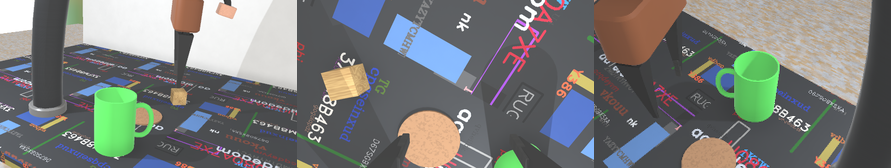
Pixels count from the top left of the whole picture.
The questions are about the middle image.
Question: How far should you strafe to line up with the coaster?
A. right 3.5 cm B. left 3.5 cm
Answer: B.

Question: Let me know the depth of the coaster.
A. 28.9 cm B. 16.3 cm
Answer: A.

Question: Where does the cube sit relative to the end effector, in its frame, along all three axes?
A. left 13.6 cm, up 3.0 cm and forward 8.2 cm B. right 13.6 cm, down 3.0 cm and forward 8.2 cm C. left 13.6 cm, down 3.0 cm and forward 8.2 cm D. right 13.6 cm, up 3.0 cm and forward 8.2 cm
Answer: A.

